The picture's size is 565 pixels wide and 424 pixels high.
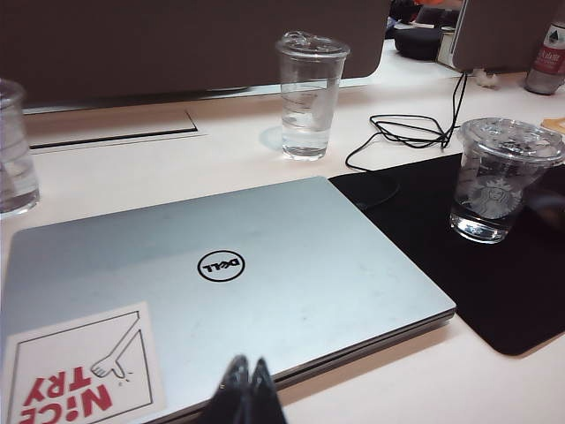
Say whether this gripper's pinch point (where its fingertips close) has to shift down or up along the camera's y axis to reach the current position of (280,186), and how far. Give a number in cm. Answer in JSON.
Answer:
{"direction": "up", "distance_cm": 6.8}

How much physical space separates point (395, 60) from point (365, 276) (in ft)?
2.929

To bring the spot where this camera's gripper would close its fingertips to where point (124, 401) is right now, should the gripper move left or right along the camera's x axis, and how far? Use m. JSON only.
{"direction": "left", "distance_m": 0.090}

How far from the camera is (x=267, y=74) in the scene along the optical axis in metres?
0.756

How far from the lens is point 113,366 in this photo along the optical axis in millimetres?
261

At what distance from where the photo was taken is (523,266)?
1.288 feet

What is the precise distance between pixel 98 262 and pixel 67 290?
3.4 centimetres

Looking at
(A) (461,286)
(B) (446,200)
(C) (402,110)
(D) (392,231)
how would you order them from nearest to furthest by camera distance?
1. (A) (461,286)
2. (D) (392,231)
3. (B) (446,200)
4. (C) (402,110)

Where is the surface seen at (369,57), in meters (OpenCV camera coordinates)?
(0.162, -0.317, 0.822)

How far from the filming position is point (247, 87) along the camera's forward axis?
31.23 inches

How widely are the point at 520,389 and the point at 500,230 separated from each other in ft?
0.574

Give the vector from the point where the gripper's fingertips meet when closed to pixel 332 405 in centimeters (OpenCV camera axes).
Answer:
(3.7, 9.0, 17.3)

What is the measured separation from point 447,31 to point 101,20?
820 mm

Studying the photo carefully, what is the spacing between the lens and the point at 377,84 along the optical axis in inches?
34.96

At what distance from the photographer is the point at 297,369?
0.887ft

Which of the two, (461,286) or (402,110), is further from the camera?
(402,110)

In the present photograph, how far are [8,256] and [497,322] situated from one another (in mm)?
434

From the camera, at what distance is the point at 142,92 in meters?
0.687

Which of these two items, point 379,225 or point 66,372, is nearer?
point 66,372

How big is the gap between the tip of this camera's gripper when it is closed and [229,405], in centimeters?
1.5

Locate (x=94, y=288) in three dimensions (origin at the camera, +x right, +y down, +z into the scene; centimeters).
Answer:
(-15.4, 5.9, 31.6)

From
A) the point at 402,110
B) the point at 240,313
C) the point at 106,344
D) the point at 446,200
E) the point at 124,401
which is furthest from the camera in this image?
the point at 402,110

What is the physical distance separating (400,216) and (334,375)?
0.222 m

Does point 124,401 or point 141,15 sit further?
point 141,15

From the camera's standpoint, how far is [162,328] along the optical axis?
0.288 meters

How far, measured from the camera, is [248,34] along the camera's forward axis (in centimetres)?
69.8

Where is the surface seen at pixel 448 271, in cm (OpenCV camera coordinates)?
(15.0, 5.5, 38.0)
